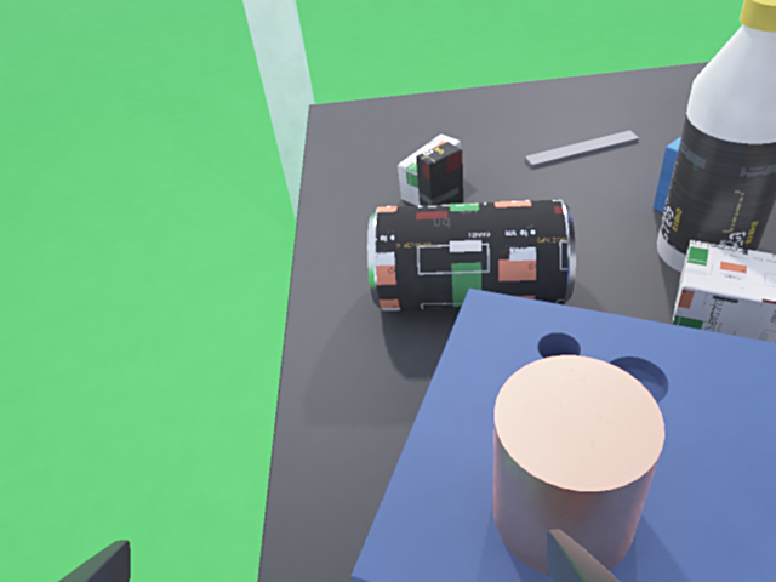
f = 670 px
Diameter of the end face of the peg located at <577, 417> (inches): 2
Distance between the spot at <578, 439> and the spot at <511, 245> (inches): 8
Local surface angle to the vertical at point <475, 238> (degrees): 58
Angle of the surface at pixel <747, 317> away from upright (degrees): 0
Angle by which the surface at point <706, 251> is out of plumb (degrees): 90
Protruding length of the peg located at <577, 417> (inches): 2
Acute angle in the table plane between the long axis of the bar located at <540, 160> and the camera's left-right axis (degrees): 16
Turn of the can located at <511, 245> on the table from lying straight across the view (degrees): 4
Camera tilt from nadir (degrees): 47
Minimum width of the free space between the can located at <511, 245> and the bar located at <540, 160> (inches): 5
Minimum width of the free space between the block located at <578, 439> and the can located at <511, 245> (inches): 2
